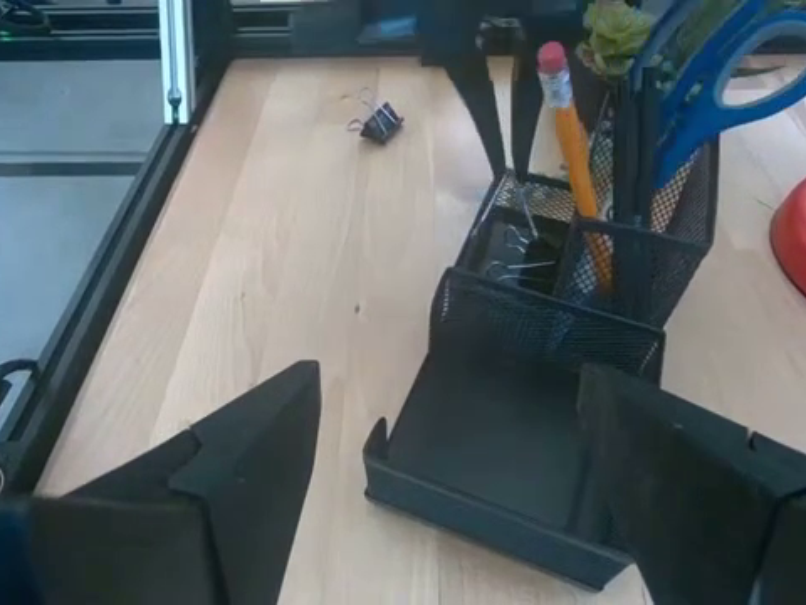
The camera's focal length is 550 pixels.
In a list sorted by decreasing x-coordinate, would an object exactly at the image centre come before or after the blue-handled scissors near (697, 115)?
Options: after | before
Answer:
after
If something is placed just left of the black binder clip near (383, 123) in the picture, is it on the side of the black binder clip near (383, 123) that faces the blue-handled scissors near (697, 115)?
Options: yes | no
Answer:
no
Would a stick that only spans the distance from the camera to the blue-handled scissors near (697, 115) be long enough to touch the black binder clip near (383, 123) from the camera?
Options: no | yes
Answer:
no
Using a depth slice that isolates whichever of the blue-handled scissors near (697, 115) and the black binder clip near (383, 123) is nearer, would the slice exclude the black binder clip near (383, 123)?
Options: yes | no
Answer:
yes
